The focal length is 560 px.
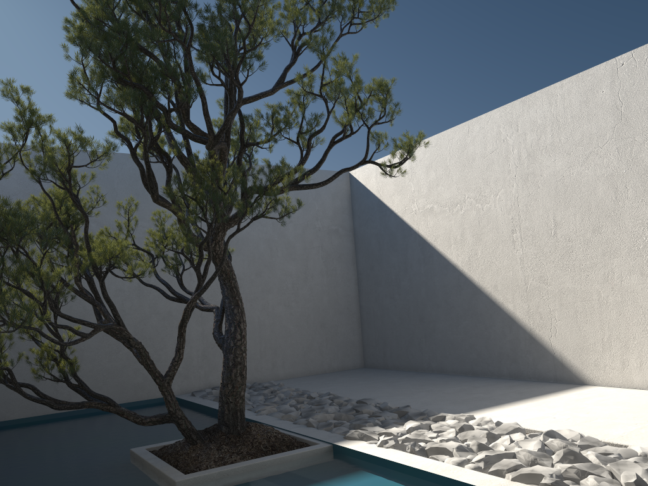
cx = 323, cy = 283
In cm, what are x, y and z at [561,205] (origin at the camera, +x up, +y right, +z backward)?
(72, 218, -513)

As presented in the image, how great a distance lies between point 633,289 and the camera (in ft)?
15.1

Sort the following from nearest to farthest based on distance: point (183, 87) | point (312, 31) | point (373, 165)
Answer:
point (183, 87) → point (312, 31) → point (373, 165)

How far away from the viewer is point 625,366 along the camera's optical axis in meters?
4.69

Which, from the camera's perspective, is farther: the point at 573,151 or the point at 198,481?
the point at 573,151

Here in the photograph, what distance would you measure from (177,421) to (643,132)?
4158 mm

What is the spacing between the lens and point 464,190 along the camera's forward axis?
6104mm

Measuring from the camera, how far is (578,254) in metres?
5.01

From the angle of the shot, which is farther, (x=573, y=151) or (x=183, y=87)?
(x=573, y=151)

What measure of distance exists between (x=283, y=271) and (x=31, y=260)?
5035 millimetres

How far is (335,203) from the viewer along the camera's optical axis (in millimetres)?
7739

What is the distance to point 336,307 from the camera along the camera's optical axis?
7.62m

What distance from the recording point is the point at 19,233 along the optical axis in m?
2.05

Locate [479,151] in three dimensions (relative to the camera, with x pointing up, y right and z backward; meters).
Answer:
(1.39, 1.65, -5.91)

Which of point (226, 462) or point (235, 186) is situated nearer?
point (226, 462)

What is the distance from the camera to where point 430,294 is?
6614mm

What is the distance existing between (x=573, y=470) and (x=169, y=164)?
273 centimetres

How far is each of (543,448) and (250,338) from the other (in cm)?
445

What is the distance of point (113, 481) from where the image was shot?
3.23 meters

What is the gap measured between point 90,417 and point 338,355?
10.6ft

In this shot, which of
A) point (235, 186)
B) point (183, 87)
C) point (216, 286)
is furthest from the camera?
point (216, 286)

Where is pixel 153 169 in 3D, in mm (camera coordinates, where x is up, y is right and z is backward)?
(1311, -1955, -6418)

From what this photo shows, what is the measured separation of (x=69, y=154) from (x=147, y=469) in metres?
1.93
